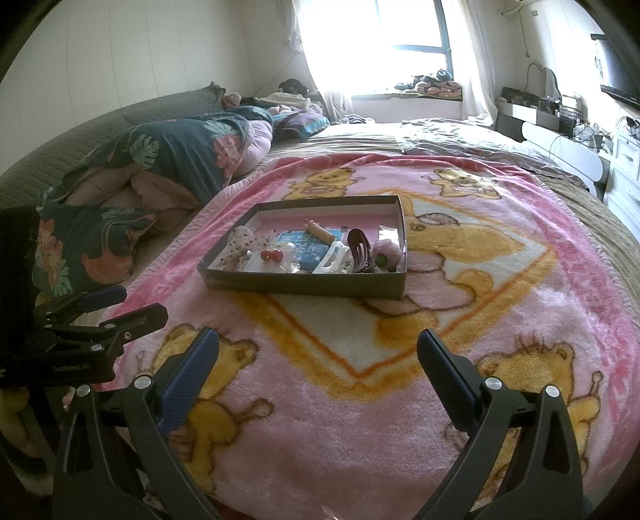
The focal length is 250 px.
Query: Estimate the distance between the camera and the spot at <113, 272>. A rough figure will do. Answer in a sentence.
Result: That's 443 mm.
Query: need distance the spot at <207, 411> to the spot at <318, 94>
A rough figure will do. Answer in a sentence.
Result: They're about 2882 mm apart.
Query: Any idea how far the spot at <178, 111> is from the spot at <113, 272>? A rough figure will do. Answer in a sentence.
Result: My estimate is 1559 mm.
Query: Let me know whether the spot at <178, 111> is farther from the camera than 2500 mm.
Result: No
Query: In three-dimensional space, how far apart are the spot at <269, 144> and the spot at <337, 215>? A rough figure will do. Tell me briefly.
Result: approx 729 mm
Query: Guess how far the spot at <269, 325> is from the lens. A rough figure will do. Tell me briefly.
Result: Close to 284 mm.
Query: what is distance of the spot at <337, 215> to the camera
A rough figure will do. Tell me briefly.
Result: 480 mm from the camera.
